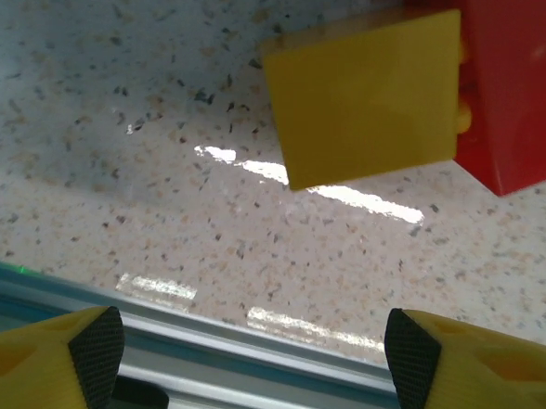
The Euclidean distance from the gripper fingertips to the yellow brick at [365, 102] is 6 cm.
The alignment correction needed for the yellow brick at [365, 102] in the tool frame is 2 cm to the right and 6 cm up.
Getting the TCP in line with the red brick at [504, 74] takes 5 cm to the right and 6 cm up.
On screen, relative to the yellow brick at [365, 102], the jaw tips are lower.
